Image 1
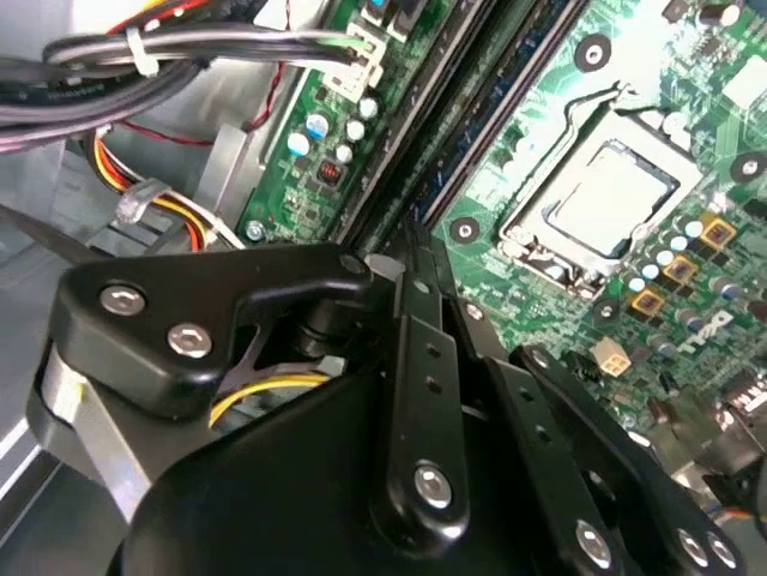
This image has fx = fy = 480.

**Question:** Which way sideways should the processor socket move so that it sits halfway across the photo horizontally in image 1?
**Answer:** left

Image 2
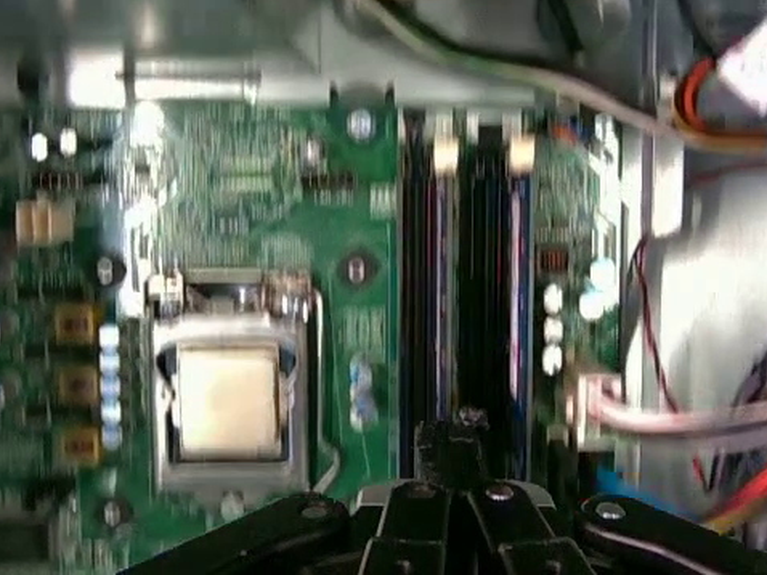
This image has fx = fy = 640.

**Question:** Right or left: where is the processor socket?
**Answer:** left

